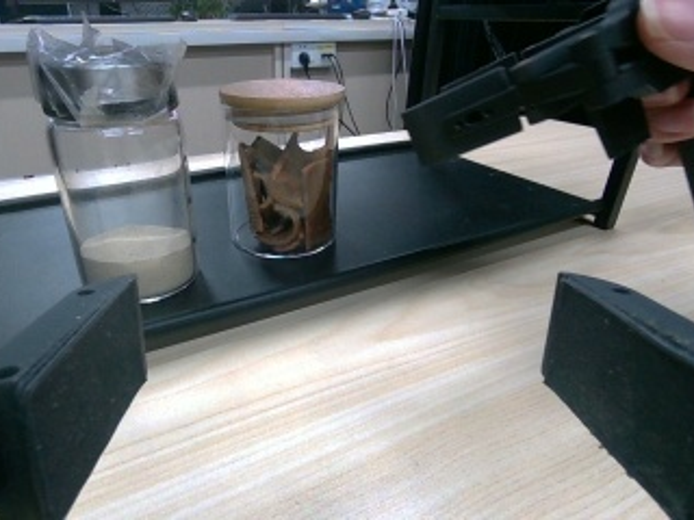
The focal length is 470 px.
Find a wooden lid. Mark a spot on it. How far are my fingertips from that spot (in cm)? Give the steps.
Where the fingertips would meet: pixel (345, 291), depth ≈ 11.4 cm
Wooden lid: pixel (272, 96), depth ≈ 23.2 cm
Ahead = object depth - fingertip depth = 23.2 - 11.4 = 11.8 cm
Right of the fingertips ≈ -2.6 cm
Down from the fingertips ≈ -8.8 cm
Straight-line distance = sqrt(ahead^2 + right^2 + down^2) = sqrt(11.8^2 + (-2.6)^2 + (-8.8)^2) = 14.9 cm
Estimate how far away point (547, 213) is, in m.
0.320
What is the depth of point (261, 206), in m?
0.257
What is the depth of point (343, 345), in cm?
21.5
